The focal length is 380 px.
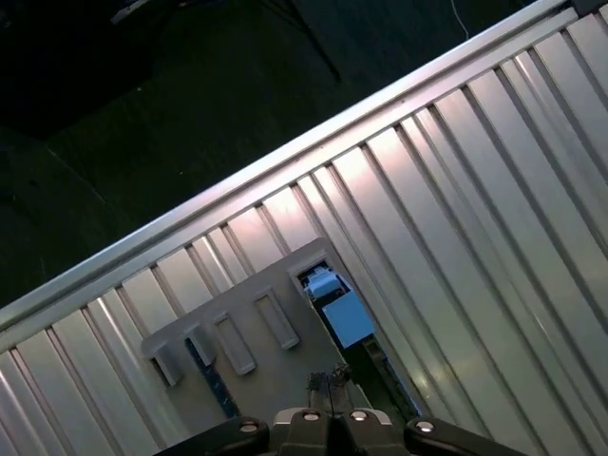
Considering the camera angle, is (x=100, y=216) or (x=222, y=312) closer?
(x=222, y=312)

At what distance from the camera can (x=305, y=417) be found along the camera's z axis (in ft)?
0.368

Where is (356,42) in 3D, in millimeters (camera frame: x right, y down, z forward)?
(170, -614, 1209)

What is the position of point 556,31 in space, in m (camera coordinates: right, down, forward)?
(0.257, -0.205, 0.379)

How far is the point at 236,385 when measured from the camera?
0.355 m

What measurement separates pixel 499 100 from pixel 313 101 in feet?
2.875

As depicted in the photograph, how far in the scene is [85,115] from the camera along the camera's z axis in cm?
117.2

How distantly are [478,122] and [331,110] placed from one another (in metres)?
0.861

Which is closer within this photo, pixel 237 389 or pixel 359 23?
pixel 237 389

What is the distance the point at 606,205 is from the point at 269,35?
1105 mm

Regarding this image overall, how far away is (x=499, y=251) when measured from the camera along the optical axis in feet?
1.217

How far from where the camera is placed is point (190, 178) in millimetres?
1166

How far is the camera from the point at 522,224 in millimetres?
371

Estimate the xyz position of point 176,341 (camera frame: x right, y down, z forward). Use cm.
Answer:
(-12.1, 10.4, 35.5)

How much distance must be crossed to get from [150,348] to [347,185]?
0.244m

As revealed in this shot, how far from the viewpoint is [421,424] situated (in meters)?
0.107

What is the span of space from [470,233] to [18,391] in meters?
0.466

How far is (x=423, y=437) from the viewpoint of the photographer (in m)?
0.102

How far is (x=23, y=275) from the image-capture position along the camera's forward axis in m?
1.155

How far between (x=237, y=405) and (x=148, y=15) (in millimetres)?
1246

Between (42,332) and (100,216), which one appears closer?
(42,332)
